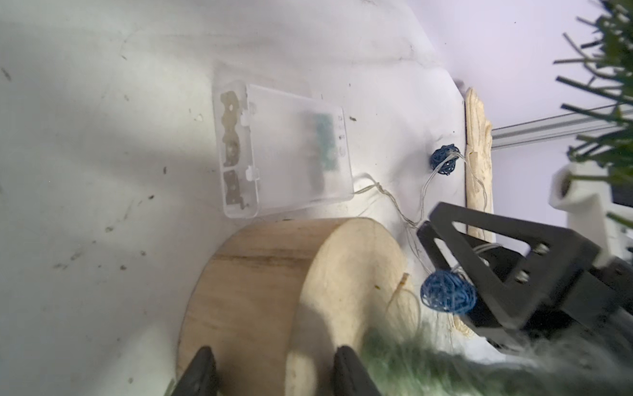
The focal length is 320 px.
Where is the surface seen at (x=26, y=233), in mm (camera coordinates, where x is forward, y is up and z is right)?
(76, -9, -75)

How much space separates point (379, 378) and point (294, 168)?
0.312 feet

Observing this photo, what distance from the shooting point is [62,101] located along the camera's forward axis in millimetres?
84

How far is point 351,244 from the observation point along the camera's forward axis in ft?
0.380

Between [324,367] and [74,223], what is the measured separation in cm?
8.1

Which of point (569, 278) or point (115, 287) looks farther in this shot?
point (569, 278)

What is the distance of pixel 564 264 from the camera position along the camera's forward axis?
21.2 centimetres

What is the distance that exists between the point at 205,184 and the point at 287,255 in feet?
0.145

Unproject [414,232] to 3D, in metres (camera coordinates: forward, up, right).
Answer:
(0.296, -0.028, 0.083)

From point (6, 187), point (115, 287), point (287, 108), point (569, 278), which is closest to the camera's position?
point (6, 187)

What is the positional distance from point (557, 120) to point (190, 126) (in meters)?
0.745

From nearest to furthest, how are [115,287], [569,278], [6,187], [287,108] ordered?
[6,187]
[115,287]
[287,108]
[569,278]

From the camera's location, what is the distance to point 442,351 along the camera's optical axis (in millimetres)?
119

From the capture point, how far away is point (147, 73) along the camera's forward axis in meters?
0.105

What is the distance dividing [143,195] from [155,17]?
0.062 metres

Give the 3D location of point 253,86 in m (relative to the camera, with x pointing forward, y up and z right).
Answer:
(0.148, 0.050, -0.030)

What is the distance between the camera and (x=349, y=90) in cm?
22.4

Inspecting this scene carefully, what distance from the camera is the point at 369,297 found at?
12.2 centimetres

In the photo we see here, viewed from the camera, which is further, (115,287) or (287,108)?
(287,108)

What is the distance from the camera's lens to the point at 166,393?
10.4 centimetres

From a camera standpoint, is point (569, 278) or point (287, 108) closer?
point (287, 108)

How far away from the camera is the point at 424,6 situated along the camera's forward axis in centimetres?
40.7

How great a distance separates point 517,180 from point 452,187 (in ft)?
1.274
